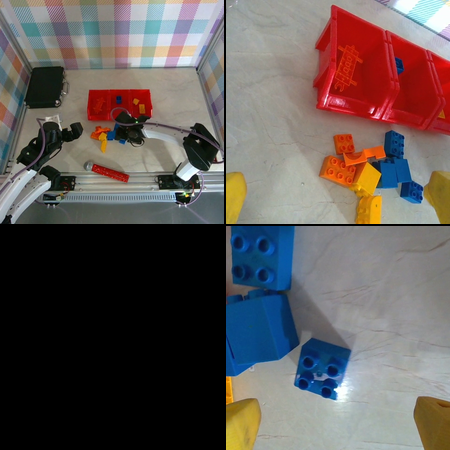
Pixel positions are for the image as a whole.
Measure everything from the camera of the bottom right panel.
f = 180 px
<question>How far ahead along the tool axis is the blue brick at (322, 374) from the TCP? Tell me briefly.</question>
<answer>About 1.2 inches, forward only.</answer>
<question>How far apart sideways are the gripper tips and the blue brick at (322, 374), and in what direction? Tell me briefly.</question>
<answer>Looks like 0.3 inches left.</answer>
